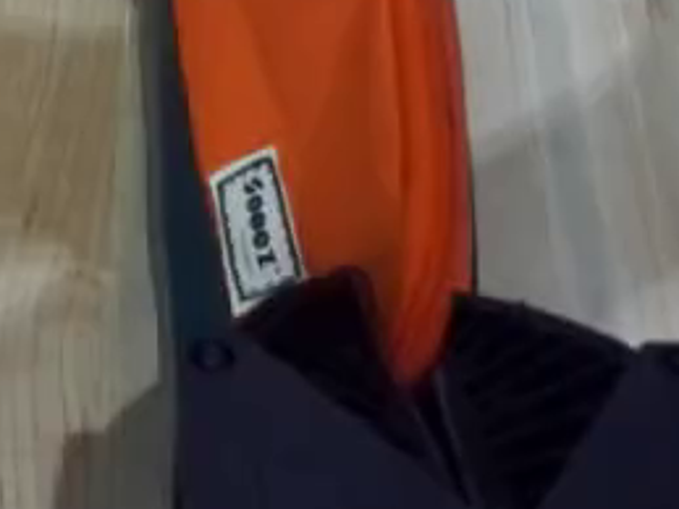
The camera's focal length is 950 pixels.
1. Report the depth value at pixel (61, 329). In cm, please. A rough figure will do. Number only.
24
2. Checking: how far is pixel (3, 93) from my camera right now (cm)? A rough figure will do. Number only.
26
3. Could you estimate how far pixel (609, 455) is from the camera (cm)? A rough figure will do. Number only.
13
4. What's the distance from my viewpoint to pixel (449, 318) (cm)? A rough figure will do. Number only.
19
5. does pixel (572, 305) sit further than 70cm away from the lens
No
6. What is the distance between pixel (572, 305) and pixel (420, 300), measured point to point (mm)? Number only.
138
